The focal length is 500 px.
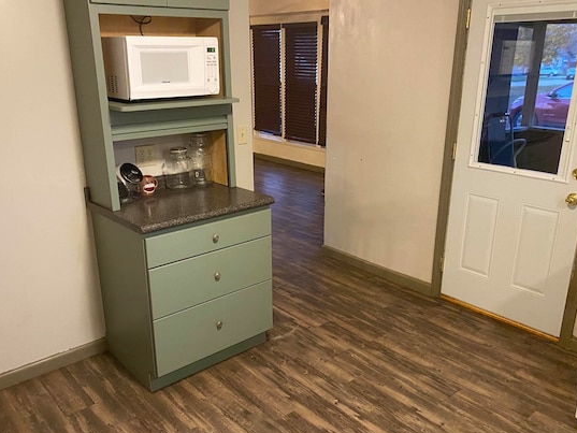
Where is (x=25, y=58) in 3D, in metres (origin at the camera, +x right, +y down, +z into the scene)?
(-1.21, -0.73, 2.30)

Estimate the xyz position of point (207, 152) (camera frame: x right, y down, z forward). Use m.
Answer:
(-0.47, -0.38, 2.96)

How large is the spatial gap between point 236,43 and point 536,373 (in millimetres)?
2475

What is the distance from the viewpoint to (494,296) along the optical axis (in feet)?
10.6

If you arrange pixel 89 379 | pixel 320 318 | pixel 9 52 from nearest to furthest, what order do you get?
pixel 9 52
pixel 89 379
pixel 320 318

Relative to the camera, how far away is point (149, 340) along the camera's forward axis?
243cm

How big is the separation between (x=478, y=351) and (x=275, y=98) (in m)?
5.88

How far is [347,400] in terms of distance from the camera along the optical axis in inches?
98.7

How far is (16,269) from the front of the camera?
248 centimetres

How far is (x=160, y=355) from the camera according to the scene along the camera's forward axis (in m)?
2.45

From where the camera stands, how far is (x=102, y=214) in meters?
2.51

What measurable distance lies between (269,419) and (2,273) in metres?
1.48

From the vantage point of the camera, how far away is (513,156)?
9.81 ft

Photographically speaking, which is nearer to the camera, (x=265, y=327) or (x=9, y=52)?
(x=9, y=52)

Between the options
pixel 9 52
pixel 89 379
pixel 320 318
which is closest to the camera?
pixel 9 52

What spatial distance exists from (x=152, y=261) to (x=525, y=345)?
7.19 feet

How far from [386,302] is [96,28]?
8.13ft

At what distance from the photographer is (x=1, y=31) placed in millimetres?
2204

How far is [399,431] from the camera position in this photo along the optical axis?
2.30 m

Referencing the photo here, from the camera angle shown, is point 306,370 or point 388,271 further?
point 388,271

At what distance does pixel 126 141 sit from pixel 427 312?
2189 millimetres

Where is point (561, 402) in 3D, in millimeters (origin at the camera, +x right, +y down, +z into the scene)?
(1333, 909, 2493)

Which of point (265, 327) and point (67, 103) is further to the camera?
point (265, 327)
